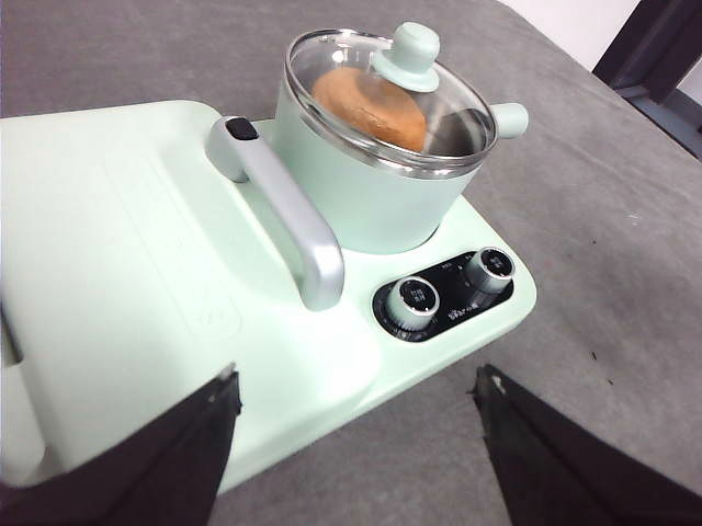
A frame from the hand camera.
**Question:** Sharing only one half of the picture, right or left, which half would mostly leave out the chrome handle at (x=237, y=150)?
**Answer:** Right

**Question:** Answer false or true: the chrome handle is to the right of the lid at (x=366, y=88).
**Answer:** False

